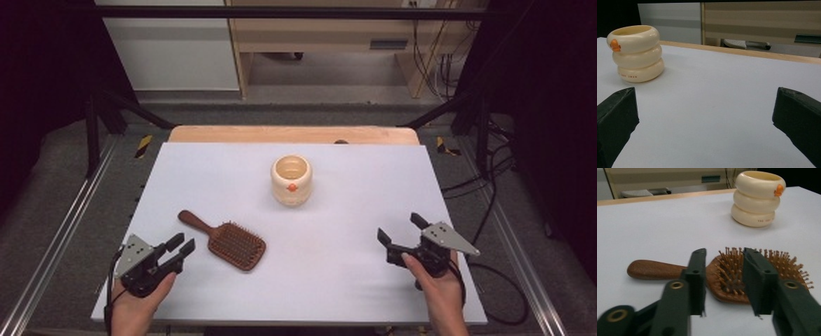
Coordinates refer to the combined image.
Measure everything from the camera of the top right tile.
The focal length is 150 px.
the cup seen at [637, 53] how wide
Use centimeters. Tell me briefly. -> Somewhere near 9.6 centimetres.
